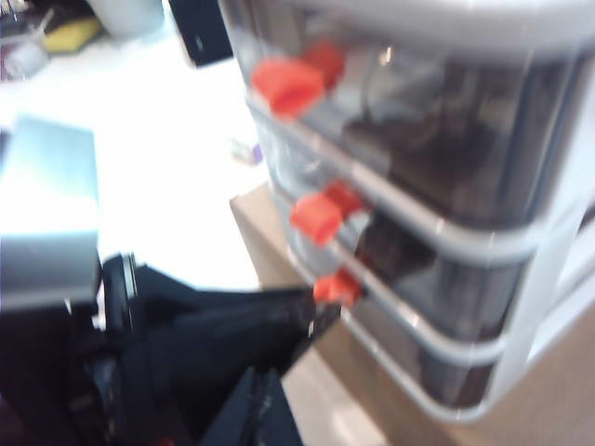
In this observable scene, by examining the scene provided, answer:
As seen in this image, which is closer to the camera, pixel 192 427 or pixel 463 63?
pixel 463 63

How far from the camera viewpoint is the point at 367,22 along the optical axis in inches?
3.68

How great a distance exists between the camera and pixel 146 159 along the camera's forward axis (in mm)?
521

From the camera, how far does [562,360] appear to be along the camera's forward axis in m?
0.179

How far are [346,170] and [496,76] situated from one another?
0.057 m

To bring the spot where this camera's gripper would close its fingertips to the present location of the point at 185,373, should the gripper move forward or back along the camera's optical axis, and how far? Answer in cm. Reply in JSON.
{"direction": "forward", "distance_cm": 5.2}

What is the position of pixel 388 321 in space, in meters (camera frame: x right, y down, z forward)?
(0.033, 0.039, 0.166)

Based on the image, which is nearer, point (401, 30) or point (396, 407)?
point (401, 30)

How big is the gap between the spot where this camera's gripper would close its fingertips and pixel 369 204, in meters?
0.062

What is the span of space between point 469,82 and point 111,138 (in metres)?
0.578

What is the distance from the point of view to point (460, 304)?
0.122 metres

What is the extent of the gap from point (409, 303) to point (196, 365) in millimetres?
78

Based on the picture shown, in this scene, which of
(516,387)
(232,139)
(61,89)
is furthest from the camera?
(61,89)

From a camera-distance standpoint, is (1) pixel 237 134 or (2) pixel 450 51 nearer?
(2) pixel 450 51

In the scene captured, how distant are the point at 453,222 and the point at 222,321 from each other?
96mm

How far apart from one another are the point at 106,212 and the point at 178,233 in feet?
0.339

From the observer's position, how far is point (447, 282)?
0.394 ft

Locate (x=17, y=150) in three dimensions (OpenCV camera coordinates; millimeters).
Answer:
(-68, -17, 100)

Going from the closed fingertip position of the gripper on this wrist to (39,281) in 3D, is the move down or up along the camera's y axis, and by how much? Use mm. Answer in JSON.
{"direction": "up", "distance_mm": 23}

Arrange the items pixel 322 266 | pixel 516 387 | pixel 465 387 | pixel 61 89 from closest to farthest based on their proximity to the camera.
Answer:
1. pixel 465 387
2. pixel 516 387
3. pixel 322 266
4. pixel 61 89

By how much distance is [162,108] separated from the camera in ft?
2.009

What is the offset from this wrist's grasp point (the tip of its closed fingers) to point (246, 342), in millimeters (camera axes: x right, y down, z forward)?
(-13, 10, 69)

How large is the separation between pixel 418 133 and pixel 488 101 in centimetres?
2.1

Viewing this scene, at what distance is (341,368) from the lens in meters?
0.267

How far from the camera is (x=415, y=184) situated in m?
0.108

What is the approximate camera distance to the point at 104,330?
0.161m

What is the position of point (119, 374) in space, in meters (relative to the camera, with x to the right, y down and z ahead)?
(-0.059, 0.049, 0.137)
